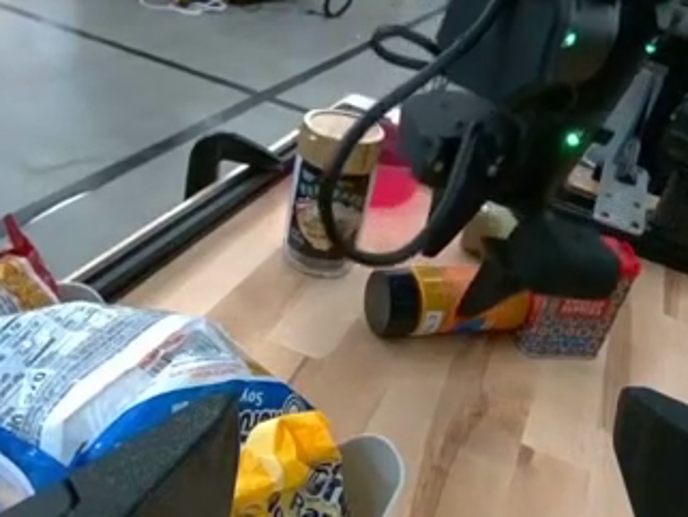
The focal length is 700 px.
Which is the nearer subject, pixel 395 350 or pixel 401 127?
pixel 401 127

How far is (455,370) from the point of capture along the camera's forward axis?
0.463 meters

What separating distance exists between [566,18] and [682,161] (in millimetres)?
387

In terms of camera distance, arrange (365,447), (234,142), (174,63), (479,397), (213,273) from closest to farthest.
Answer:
(365,447) → (479,397) → (213,273) → (234,142) → (174,63)

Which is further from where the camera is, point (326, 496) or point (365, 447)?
point (365, 447)

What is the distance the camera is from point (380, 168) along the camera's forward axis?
2.089 ft

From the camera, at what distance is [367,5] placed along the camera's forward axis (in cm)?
474.1

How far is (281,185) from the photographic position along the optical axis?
0.641m

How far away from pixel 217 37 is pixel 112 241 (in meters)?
2.031

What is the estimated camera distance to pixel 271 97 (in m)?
3.113

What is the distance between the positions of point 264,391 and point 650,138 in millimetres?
678

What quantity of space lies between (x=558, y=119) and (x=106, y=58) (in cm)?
308.6

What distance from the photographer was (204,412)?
0.312 feet

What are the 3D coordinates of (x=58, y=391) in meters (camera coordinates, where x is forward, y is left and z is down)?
(0.237, 0.097, 0.045)

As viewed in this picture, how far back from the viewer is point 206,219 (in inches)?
21.62

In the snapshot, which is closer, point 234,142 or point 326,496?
point 326,496

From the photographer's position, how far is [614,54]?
13.62 inches

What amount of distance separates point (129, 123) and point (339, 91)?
111.1cm

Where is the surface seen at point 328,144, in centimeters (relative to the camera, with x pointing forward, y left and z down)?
(47.3, 1.0, -7.6)

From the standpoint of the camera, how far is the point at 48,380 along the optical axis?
0.794ft

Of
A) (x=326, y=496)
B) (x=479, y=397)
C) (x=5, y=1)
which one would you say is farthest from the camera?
(x=5, y=1)

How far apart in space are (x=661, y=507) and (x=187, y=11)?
4.195 meters

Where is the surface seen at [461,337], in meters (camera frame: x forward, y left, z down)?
(0.496, -0.085, 0.057)
